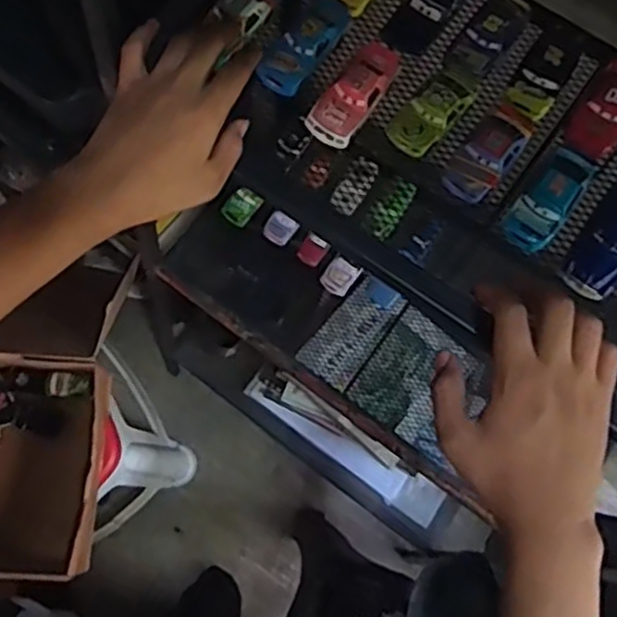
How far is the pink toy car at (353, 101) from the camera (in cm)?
51.1
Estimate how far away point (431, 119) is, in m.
0.49
